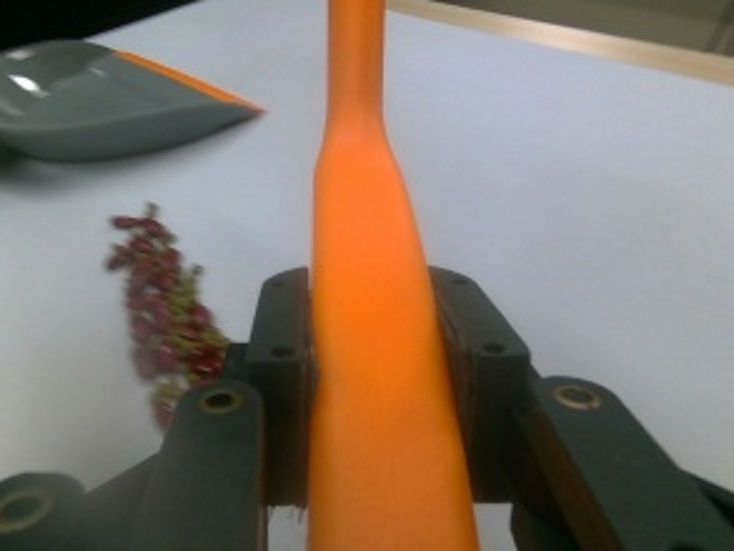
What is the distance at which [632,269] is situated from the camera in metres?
0.226

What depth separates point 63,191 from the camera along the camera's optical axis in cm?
28.2

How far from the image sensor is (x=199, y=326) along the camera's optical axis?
0.665ft

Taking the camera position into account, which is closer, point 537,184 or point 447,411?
point 447,411

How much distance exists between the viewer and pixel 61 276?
23.0cm

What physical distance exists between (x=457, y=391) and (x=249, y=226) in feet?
0.624

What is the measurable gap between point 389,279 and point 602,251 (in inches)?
6.89

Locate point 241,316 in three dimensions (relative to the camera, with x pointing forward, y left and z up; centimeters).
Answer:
(21.0, 4.9, -1.6)

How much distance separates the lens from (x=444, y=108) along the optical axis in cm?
33.5

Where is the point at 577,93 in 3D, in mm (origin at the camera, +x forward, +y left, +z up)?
(342, -126, 110)

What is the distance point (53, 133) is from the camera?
0.276 meters

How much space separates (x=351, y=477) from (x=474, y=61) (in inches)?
14.57

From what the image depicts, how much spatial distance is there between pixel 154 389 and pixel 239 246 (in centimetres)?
8.1

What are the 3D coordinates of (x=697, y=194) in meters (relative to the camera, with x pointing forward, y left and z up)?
(0.263, -0.150, 0.037)

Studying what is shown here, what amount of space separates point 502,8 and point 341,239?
1611mm

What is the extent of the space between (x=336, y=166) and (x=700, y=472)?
0.139m

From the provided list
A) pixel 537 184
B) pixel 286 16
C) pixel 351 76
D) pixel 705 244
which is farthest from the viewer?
pixel 286 16

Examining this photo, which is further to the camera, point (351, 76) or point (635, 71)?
point (635, 71)

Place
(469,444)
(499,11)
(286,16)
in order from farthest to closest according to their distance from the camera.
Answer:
(499,11)
(286,16)
(469,444)

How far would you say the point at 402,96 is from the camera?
1.155 feet

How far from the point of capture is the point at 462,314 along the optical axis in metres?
0.087

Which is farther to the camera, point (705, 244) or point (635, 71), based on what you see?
point (635, 71)

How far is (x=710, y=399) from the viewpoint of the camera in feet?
0.591
